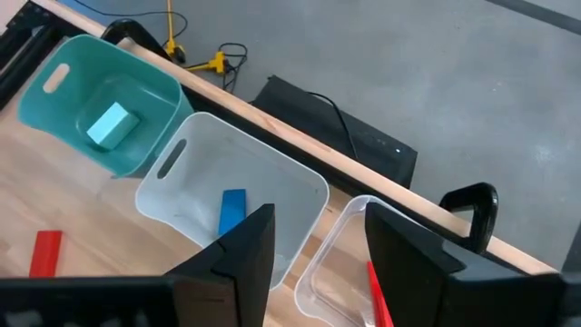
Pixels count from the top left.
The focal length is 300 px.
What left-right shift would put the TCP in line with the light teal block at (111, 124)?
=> left 10.7 inches
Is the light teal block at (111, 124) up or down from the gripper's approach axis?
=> down
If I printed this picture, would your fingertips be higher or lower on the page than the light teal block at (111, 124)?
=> lower
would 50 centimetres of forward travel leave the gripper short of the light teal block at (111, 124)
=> no
